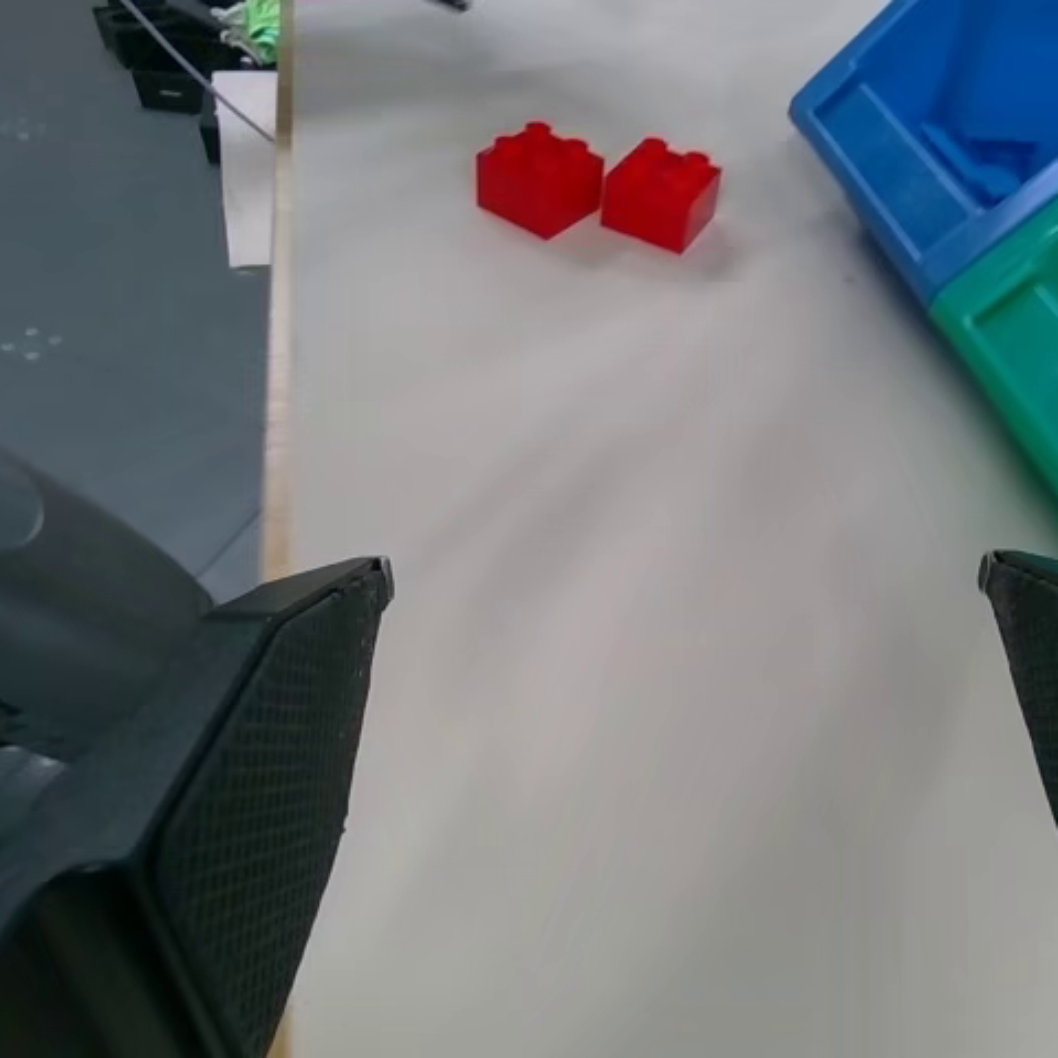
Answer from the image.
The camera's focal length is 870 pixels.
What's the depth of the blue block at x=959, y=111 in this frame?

32.7 cm

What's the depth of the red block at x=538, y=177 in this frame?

28.1 cm

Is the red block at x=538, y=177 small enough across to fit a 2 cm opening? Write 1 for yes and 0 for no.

0

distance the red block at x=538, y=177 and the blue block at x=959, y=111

16.6 cm

